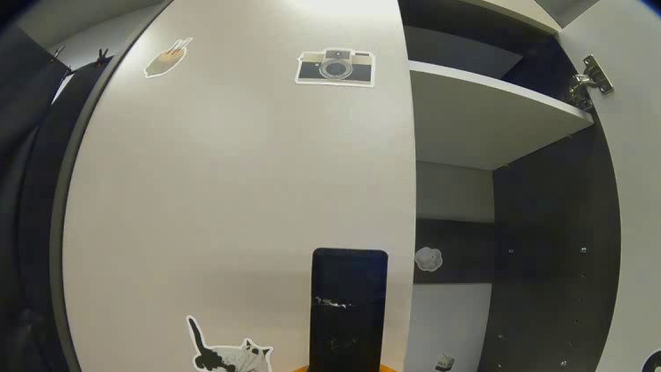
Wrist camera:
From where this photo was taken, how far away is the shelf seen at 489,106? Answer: The shelf seen at 489,106 has a depth from the camera of 25.2 cm.
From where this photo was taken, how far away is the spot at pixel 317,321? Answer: The spot at pixel 317,321 has a depth from the camera of 10.2 cm.
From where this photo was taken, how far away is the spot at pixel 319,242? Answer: The spot at pixel 319,242 has a depth from the camera of 14.6 cm.
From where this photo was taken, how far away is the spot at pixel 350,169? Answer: The spot at pixel 350,169 has a depth from the camera of 15.8 cm.
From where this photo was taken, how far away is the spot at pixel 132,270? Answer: The spot at pixel 132,270 has a depth from the camera of 14.4 cm.
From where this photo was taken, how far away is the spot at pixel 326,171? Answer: The spot at pixel 326,171 has a depth from the camera of 15.7 cm.
